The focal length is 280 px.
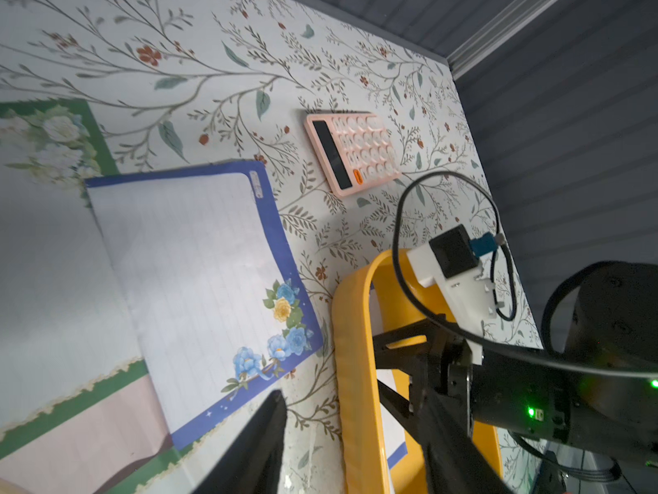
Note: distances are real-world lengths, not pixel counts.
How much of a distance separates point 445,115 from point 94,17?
0.50 m

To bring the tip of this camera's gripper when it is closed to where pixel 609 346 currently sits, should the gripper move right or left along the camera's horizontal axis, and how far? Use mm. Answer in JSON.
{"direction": "right", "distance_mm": 130}

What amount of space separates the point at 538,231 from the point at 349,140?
20.45 inches

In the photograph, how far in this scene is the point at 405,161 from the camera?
0.40 metres

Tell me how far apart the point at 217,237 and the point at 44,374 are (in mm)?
114

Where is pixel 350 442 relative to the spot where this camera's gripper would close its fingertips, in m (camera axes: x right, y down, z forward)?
(0.010, 0.099, 0.130)

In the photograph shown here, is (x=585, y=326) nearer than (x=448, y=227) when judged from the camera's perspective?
Yes

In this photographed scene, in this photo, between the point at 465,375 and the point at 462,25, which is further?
the point at 462,25

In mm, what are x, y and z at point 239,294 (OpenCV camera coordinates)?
(-69, 35, 225)

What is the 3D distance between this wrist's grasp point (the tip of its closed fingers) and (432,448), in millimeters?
28

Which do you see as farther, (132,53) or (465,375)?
(132,53)

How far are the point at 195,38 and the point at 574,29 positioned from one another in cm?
64.6

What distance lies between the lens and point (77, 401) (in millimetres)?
160

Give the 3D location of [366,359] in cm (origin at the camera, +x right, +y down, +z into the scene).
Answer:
(2.8, 7.8, 20.4)

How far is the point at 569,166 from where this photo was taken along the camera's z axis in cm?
51.7

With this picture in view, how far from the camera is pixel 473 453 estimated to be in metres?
0.06

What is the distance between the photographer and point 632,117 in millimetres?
440

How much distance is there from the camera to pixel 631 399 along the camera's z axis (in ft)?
0.41

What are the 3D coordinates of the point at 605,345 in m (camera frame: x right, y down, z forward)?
(0.137, 0.045, 0.126)

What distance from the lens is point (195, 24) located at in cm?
25.5

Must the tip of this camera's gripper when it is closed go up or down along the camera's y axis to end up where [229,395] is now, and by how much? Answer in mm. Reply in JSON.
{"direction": "down", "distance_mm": 49}

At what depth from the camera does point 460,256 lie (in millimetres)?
189

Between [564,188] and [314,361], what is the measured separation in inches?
23.89

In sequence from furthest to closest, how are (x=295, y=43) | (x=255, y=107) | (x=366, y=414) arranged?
(x=295, y=43) > (x=255, y=107) > (x=366, y=414)

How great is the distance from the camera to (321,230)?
0.28 meters

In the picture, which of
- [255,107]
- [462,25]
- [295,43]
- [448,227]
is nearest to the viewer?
[255,107]

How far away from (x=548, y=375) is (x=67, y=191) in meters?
0.33
